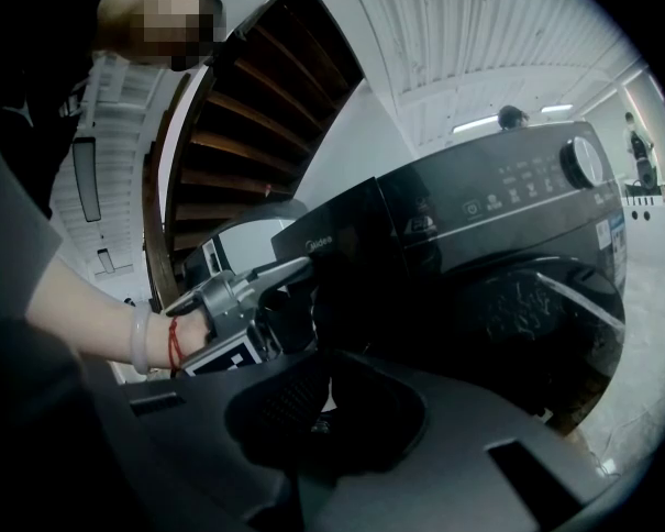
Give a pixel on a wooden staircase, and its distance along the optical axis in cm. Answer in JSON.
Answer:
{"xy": [244, 128], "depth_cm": 96.0}

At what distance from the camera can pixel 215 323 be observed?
0.124 metres

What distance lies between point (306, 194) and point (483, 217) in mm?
1878

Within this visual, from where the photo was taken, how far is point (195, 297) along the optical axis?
147 mm

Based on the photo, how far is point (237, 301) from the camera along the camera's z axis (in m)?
0.162

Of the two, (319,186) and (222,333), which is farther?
(319,186)

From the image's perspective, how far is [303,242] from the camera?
249 mm

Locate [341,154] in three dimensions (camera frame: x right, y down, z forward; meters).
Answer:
(0.090, -1.180, 1.556)

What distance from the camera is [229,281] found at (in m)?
0.183

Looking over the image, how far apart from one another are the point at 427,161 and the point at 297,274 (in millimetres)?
209

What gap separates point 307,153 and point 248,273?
6.055 feet

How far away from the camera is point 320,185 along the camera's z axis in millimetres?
1707

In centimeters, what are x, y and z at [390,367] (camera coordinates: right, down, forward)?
(3.1, 5.4, 7.7)

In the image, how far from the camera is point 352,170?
5.131 feet

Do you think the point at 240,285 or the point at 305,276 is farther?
the point at 305,276

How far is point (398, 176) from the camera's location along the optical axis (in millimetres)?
171

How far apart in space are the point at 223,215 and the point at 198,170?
456 mm
